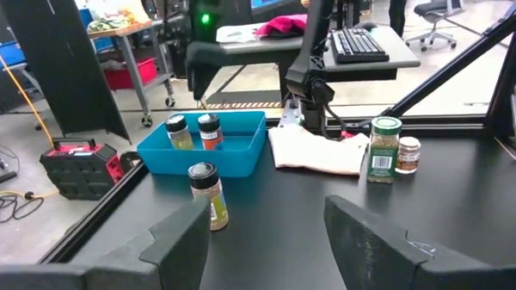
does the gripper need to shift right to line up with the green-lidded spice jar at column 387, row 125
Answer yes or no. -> Yes
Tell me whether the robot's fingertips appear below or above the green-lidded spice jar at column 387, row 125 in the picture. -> Below
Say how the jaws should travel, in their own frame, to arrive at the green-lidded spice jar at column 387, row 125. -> Right 21.9 cm / down 4.8 cm / forward 34.0 cm
